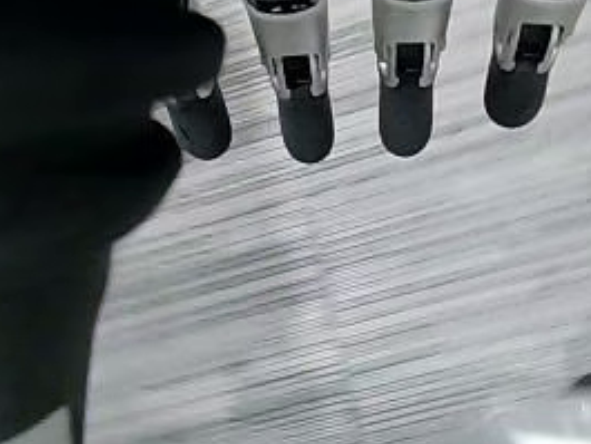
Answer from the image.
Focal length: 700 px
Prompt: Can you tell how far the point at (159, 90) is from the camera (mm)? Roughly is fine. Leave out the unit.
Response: 62

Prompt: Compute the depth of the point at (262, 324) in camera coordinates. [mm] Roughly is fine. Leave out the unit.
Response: 652

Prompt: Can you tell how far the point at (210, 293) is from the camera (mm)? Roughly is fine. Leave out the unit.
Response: 672

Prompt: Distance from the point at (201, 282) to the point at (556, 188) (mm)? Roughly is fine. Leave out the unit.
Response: 335

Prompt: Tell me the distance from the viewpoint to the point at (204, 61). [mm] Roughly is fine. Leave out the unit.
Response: 66

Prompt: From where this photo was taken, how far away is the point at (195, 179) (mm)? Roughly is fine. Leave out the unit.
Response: 695

